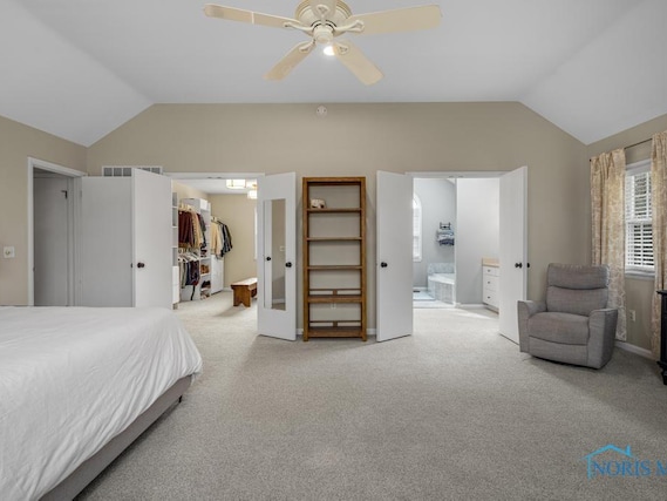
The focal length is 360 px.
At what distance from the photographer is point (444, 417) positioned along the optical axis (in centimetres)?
239

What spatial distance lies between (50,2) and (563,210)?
549 cm

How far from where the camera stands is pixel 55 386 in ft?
4.55

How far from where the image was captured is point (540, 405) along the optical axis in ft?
8.34

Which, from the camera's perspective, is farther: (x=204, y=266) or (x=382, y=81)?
(x=204, y=266)

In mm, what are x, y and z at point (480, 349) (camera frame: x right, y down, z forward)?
(1619, 1088, 3920)

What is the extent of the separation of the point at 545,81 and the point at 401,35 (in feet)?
6.26

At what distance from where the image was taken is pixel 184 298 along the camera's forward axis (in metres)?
7.23

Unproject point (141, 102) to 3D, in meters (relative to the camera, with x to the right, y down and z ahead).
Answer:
(-2.35, -1.80, 4.37)

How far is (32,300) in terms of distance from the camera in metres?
3.80

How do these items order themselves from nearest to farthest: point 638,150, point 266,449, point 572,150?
point 266,449, point 638,150, point 572,150

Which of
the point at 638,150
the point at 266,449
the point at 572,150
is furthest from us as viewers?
the point at 572,150

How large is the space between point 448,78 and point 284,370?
11.5 ft

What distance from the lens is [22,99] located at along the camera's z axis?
3404 mm

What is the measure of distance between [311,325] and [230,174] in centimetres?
220

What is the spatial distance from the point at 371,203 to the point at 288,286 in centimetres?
146

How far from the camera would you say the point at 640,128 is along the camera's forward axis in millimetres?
3683

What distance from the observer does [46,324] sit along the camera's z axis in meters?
1.98

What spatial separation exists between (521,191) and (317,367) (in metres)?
3.02

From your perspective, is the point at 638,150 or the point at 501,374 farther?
the point at 638,150

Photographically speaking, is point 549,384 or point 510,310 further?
point 510,310

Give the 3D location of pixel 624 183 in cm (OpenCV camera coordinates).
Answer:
(314, -72, 383)

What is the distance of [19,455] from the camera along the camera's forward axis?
1195mm
